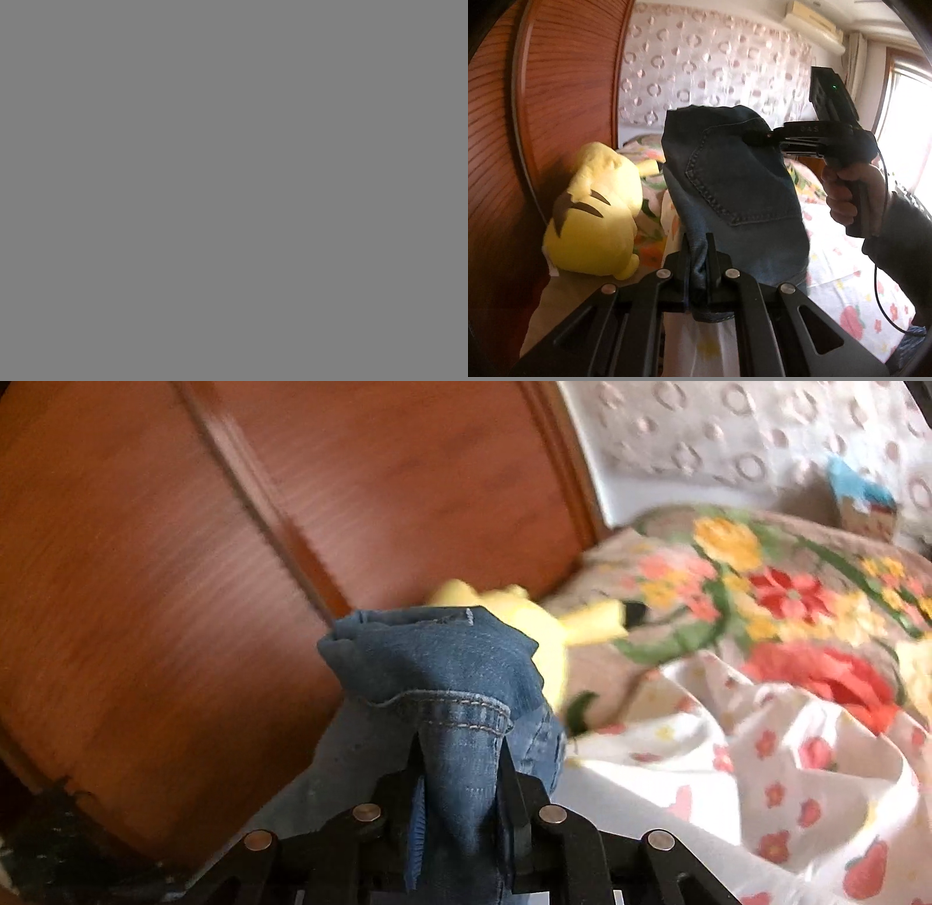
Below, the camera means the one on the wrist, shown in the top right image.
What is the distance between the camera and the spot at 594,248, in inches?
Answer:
10.9 inches
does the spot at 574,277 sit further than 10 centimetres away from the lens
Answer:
yes
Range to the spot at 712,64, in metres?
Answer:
1.441 metres
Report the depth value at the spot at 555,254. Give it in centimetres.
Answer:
24.9 centimetres
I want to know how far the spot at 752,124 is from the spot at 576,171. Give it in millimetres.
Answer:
405 millimetres
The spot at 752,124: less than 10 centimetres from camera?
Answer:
no
